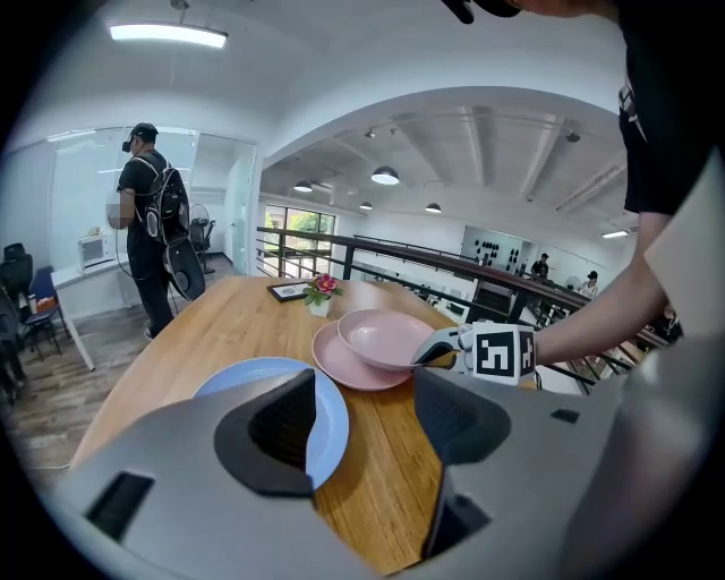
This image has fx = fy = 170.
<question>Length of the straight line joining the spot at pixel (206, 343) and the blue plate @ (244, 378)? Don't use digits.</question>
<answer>Eighteen centimetres.</answer>
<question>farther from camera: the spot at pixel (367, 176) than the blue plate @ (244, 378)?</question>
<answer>Yes.</answer>
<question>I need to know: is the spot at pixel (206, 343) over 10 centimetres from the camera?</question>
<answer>Yes.</answer>
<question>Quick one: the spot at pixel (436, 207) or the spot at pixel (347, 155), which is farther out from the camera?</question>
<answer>The spot at pixel (436, 207).</answer>
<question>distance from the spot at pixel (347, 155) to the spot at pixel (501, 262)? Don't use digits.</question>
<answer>Five hundred seventy-three centimetres.</answer>
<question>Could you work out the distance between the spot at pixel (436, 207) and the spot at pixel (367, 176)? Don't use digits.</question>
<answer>Two hundred forty-four centimetres.</answer>
